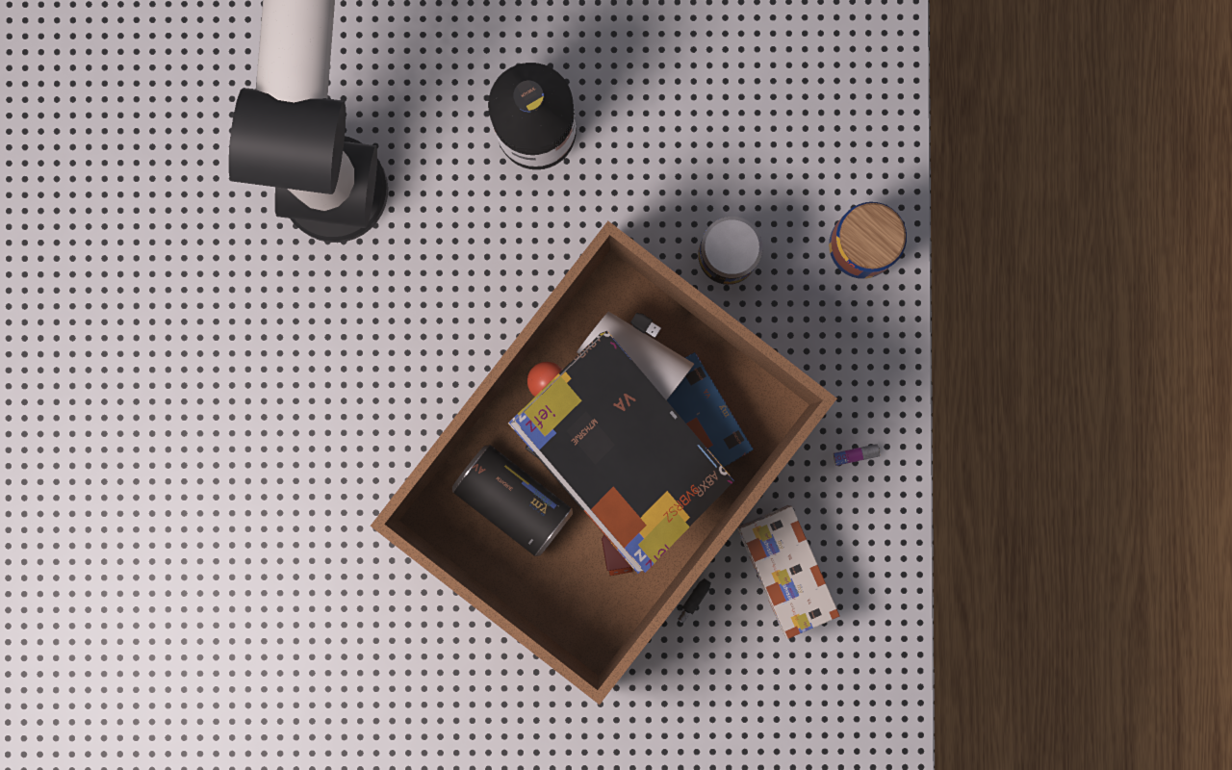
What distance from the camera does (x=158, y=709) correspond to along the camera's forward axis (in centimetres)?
328.1

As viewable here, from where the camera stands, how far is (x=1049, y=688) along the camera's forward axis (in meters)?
3.91

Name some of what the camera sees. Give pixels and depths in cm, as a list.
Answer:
- bottle [532,115]: 301.7 cm
- battery [857,454]: 327.4 cm

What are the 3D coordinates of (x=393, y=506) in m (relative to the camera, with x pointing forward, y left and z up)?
(3.067, 0.230, -0.126)

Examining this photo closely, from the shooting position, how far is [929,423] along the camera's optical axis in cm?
329.0

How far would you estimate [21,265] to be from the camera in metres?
3.29

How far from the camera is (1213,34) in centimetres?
393.7

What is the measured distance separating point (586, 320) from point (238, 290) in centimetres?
38.8

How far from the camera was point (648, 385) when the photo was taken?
3122mm

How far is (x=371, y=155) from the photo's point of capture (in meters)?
3.16

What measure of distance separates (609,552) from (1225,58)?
1.22 m

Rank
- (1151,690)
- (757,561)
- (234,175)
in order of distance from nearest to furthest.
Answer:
1. (234,175)
2. (757,561)
3. (1151,690)

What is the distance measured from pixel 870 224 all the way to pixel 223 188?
28.37 inches

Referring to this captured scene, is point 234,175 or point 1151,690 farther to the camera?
point 1151,690

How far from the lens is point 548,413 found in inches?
120.96

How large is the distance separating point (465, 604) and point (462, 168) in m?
0.48

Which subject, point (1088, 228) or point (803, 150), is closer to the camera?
point (803, 150)

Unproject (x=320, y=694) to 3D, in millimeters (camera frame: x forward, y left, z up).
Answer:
(3281, 327, -342)
